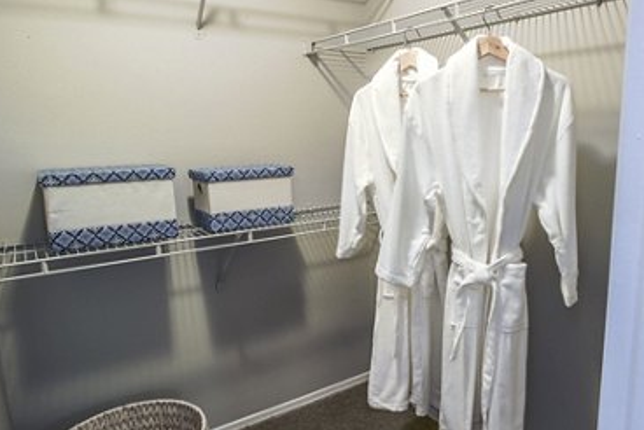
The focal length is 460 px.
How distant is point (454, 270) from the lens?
121cm

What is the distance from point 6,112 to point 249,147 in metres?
0.72

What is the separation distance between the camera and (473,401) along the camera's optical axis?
3.91ft

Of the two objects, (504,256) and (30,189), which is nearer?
(504,256)

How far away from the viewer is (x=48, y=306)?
5.35 feet

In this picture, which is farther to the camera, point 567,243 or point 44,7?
point 44,7

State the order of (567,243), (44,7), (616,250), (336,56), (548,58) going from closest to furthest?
(616,250)
(567,243)
(548,58)
(44,7)
(336,56)

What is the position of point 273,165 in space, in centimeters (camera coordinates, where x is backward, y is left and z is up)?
(-178, 17, 19)

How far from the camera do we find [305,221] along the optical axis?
1.92 m

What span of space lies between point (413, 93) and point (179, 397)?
144 centimetres

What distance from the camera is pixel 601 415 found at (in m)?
0.49

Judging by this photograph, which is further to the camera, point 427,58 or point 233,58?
point 233,58

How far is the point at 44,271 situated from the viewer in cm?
134

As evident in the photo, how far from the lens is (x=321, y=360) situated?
211 cm

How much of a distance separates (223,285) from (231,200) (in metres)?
0.45

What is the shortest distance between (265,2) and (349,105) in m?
0.51

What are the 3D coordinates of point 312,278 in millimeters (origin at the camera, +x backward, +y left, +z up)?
(-2057, 28, -284)

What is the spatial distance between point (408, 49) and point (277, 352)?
4.38ft

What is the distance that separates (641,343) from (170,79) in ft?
5.42

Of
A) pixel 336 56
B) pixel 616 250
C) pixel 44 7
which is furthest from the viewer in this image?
pixel 336 56

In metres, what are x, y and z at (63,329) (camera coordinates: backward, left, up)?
(-1.66, 0.82, -0.38)

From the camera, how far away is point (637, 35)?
43cm

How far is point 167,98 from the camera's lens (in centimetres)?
172
